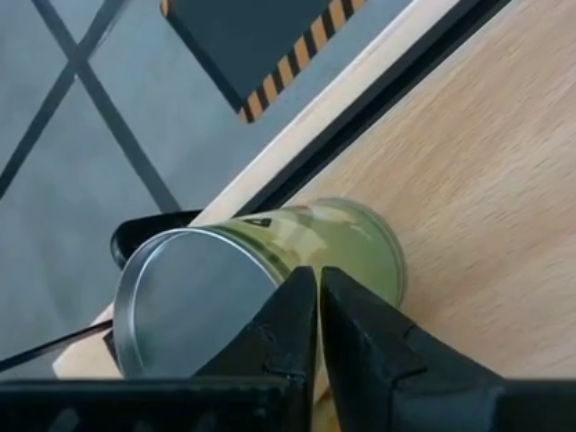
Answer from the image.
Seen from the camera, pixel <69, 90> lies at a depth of 1.527 meters.
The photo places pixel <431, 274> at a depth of 0.191 meters.
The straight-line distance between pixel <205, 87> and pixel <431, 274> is 1.173 meters.
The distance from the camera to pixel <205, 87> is 1.258 meters.
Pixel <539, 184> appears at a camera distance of 0.169 meters.
